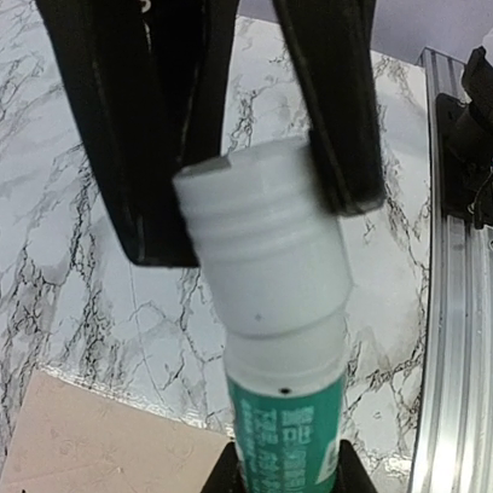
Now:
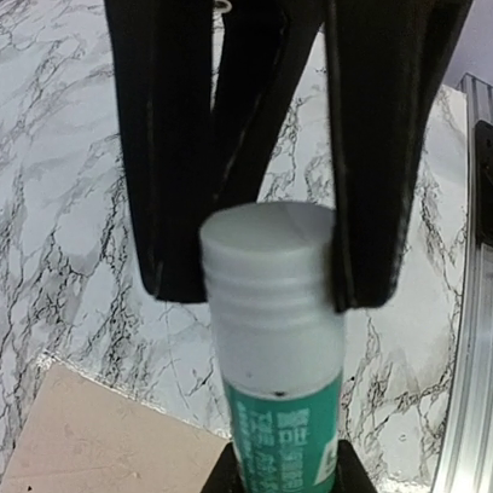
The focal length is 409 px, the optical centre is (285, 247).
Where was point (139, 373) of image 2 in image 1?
[115, 373]
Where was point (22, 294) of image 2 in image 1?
[1, 308]
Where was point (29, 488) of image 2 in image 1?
[23, 491]
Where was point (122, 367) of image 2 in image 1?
[99, 368]
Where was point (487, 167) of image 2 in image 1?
[448, 139]
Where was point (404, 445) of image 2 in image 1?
[379, 422]
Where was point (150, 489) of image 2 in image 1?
[134, 483]
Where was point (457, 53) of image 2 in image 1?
[413, 29]
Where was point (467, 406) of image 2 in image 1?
[442, 379]
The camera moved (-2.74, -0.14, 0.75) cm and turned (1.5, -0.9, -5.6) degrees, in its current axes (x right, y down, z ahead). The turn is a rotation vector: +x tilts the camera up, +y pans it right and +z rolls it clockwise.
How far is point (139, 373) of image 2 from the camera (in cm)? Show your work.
Same point in image 1: (115, 373)
Lens distortion: too large to triangulate
Depth by eye ≈ 27.1 cm
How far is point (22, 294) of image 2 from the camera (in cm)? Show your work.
Same point in image 1: (1, 308)
Lens distortion: too large to triangulate
Depth by eye ≈ 27.5 cm
